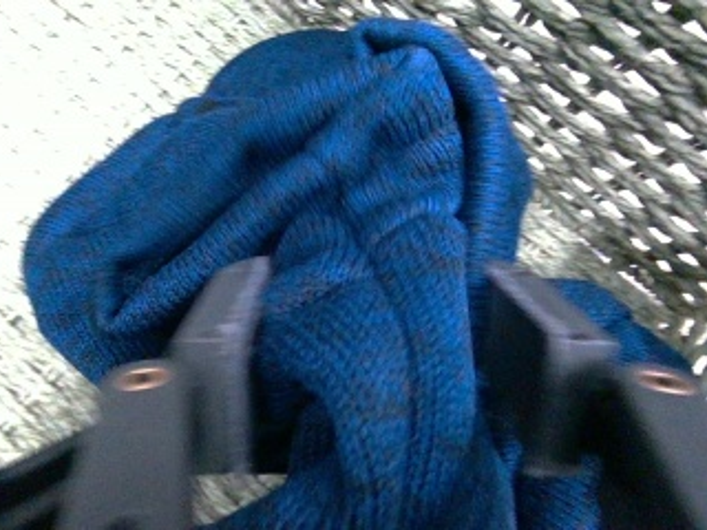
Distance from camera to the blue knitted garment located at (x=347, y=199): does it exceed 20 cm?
No.

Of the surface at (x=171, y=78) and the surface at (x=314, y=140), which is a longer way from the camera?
The surface at (x=171, y=78).

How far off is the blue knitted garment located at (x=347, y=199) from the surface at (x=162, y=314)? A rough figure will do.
About 5 cm.

